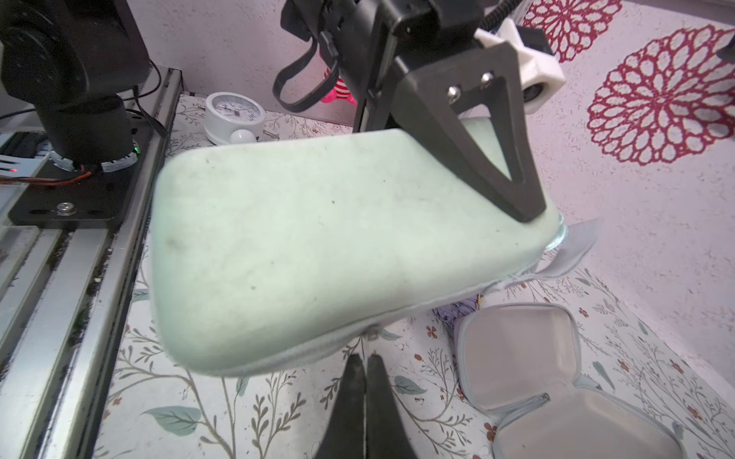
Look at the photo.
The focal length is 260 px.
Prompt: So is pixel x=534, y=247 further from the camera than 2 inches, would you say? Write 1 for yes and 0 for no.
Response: 1

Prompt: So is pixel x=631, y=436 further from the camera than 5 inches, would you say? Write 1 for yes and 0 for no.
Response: 1

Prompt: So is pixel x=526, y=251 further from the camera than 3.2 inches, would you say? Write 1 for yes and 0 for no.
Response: 1

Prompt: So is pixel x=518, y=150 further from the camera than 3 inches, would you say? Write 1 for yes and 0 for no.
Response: 1

